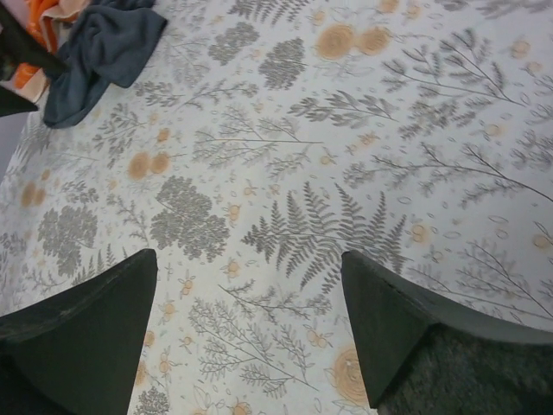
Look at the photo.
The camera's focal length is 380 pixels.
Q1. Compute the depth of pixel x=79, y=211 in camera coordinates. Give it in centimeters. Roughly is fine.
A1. About 53 centimeters.

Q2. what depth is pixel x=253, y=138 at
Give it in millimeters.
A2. About 409 millimeters.

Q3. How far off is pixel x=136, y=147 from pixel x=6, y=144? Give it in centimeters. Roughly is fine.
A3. About 41 centimeters.

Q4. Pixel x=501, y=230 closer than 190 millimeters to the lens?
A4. No.

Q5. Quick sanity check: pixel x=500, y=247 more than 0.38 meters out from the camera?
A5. No.

